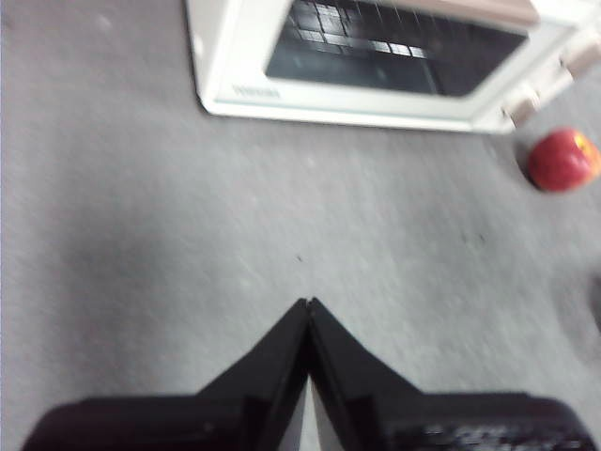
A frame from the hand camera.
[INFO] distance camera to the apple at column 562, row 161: 496 millimeters
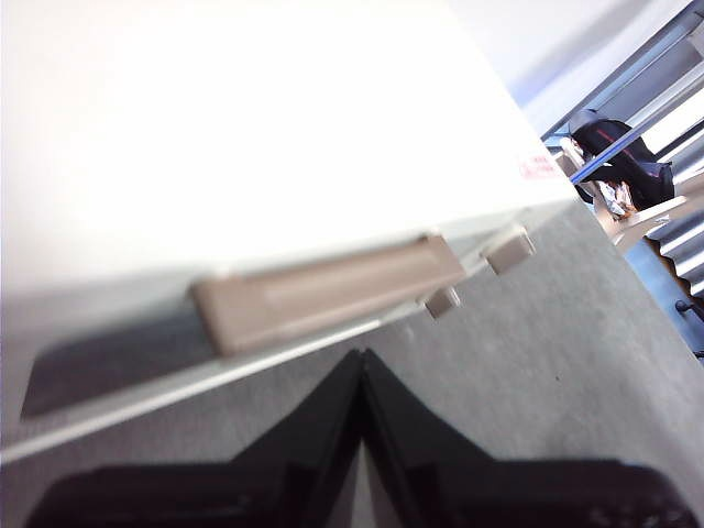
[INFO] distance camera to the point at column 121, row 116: 168 millimeters
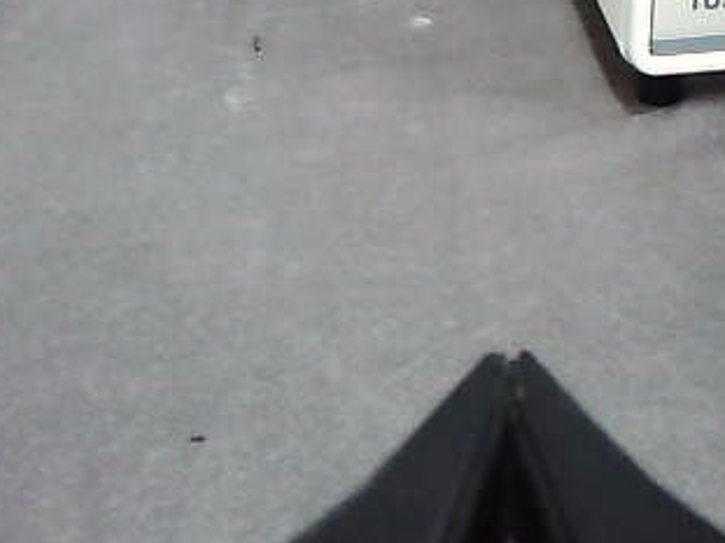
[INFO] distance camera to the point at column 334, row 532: 91 millimeters
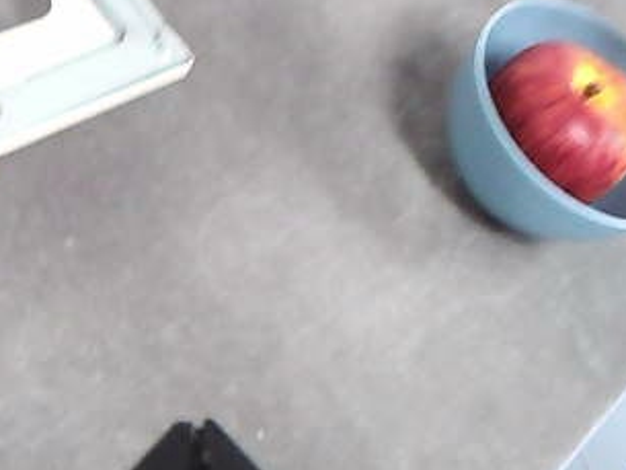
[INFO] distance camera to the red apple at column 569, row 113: 434 millimeters
